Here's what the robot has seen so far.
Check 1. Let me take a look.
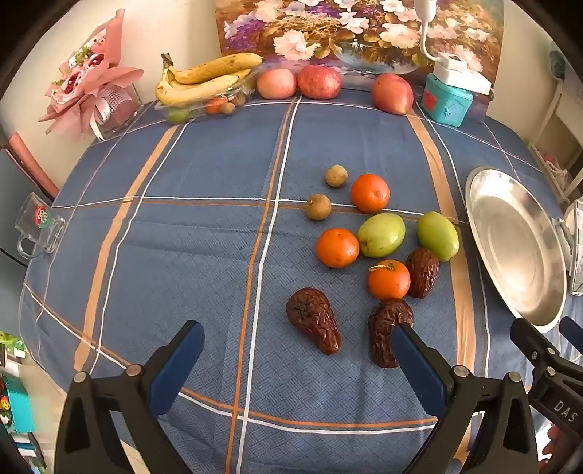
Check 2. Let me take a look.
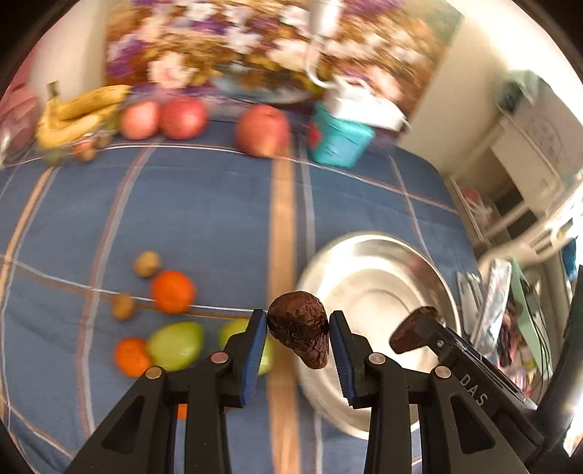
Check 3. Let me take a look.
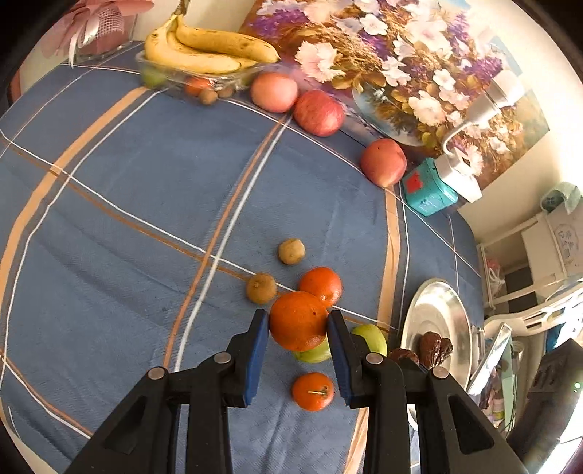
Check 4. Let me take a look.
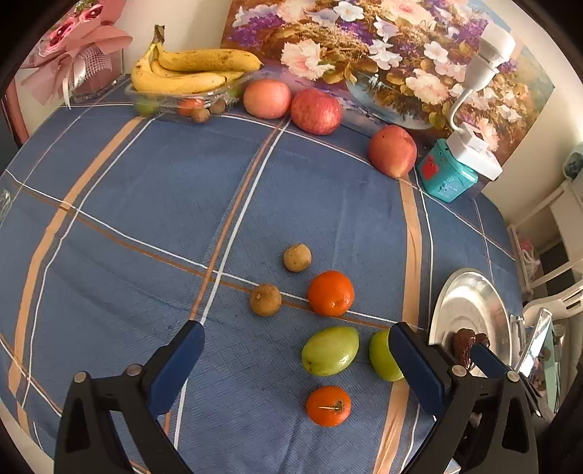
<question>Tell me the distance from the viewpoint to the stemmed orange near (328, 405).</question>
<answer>About 13.8 cm.</answer>
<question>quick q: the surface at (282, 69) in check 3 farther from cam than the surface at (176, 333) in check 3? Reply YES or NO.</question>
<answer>YES.</answer>
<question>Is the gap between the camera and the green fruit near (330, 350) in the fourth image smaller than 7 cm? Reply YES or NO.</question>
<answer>NO.</answer>
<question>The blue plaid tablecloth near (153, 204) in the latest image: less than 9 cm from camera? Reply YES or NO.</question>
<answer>NO.</answer>
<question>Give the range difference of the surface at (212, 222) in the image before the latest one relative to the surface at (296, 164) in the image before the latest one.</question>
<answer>About -6.7 cm.</answer>
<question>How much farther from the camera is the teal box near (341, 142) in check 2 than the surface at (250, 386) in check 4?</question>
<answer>13.5 cm.</answer>
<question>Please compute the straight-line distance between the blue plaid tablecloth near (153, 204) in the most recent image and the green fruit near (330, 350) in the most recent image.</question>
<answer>About 21.4 cm.</answer>
